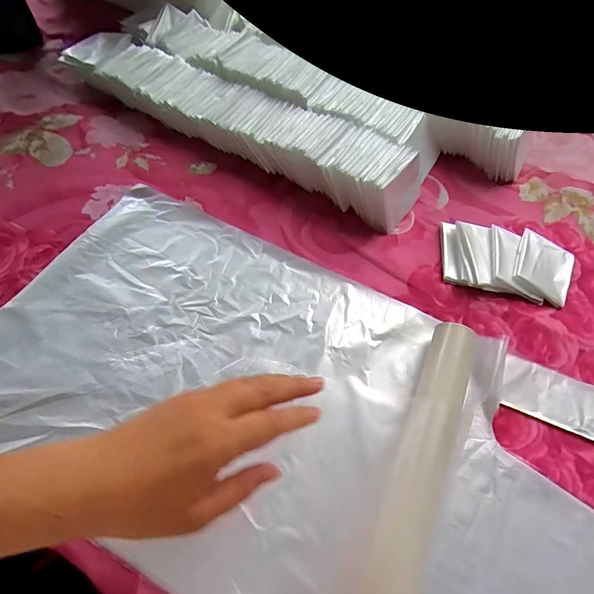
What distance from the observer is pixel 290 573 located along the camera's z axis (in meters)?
0.27

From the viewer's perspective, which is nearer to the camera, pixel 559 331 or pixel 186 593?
pixel 186 593

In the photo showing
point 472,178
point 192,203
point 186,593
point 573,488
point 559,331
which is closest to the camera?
point 186,593

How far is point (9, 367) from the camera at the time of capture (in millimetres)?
340

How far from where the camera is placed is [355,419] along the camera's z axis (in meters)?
0.33

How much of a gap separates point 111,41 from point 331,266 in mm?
447

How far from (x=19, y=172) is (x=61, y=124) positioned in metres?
0.09

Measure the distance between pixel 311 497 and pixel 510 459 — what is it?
0.18 meters

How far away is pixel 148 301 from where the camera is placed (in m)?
0.39

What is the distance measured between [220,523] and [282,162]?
38.5 centimetres

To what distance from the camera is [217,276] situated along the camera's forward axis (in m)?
0.40

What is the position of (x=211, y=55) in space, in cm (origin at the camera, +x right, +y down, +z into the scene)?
(-11.7, -33.2, 51.9)

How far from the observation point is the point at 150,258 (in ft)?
1.34

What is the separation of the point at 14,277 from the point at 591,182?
0.72m

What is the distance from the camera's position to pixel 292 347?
36.7 cm

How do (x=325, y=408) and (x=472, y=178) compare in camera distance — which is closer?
(x=325, y=408)

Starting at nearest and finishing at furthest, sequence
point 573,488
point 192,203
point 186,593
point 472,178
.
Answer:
point 186,593
point 573,488
point 192,203
point 472,178

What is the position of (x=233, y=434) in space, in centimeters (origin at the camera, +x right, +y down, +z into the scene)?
(-3.5, 7.5, 20.6)

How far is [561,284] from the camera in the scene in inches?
16.22

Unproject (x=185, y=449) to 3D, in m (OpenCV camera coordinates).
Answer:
(-0.058, 0.080, 0.198)

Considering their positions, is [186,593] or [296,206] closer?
[186,593]

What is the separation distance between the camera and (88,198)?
0.44m

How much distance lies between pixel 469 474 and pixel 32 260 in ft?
1.56
